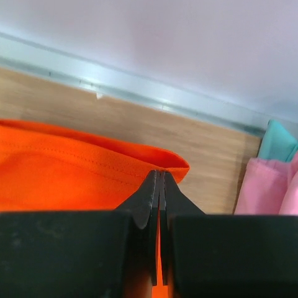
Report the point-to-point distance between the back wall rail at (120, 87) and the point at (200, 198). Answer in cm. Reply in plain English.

It comes to 14.5cm.

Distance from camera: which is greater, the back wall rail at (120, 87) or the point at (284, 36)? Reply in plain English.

Farther: the back wall rail at (120, 87)

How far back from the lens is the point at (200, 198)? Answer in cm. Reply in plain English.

Its depth is about 25.4cm.

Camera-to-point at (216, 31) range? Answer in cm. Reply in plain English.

Looks like 18.4cm.

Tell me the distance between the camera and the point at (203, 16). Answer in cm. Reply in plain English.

Around 17.3cm.

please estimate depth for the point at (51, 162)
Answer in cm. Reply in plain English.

Roughly 19.8cm.

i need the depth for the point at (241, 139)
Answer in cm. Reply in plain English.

The point at (241, 139) sits about 27.5cm away.

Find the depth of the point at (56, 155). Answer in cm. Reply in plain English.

Close to 19.8cm.

